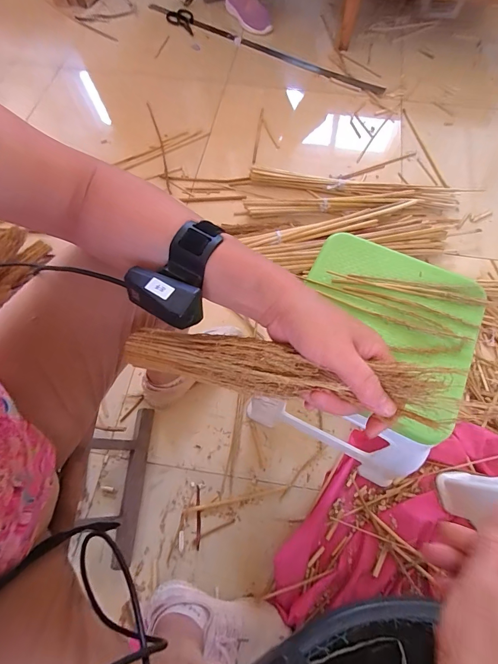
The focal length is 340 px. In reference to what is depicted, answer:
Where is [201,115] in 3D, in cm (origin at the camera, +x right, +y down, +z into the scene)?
(-17.0, -79.7, 122.6)

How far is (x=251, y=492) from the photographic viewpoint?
667mm

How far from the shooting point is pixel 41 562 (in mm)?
405

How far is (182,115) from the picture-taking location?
1253 millimetres

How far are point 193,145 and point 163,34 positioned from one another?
1.915 ft

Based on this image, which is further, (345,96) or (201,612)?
(345,96)

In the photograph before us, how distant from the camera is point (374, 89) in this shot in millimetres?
1055

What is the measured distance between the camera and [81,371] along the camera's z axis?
16.28 inches

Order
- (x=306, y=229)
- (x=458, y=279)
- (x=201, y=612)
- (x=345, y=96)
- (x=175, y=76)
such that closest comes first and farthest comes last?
(x=458, y=279) < (x=201, y=612) < (x=306, y=229) < (x=345, y=96) < (x=175, y=76)

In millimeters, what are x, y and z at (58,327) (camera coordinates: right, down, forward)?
(-206, -7, 389)

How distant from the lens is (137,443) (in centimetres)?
68.7

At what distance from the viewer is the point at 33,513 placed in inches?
14.76

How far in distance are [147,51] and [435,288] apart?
4.727ft

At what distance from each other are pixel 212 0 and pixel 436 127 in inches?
42.66

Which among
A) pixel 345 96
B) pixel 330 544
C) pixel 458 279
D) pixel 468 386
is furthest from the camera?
pixel 345 96

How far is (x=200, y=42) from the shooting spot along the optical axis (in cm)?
124.0

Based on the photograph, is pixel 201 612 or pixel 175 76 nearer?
pixel 201 612

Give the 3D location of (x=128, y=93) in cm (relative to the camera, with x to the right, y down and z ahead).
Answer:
(-46.5, -93.3, 132.4)

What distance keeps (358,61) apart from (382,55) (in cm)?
10.3

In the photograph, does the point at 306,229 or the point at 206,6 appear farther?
the point at 206,6

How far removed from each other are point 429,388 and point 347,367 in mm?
59

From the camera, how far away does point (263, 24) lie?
3.931 feet

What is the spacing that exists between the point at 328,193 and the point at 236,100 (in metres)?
0.560
